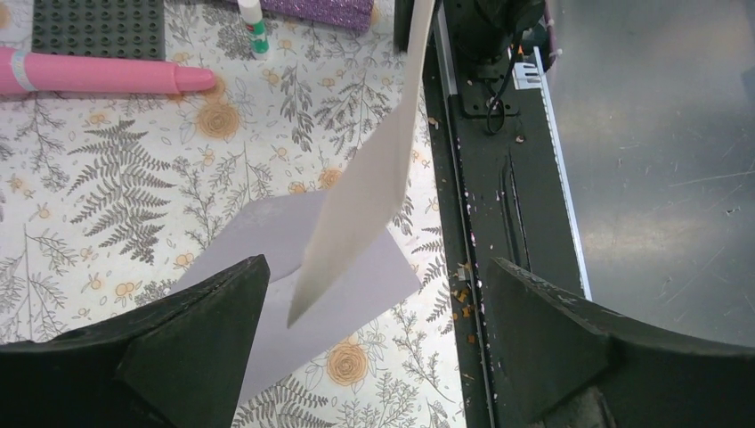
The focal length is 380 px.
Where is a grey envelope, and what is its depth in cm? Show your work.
Position in the image: (271, 229)
Endpoints: (243, 209), (332, 345)
Size in the image = √((332 − 243)² + (345 − 209)²) = 163 px
Actual size ≈ 16.5 cm
Depth = focal length × actual size ÷ size in the image = 380 × 16.5 ÷ 163 = 38.5 cm
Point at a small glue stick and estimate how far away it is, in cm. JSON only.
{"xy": [260, 33], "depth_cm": 39.9}
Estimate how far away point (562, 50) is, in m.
0.49
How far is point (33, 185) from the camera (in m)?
0.37
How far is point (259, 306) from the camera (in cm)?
13.8
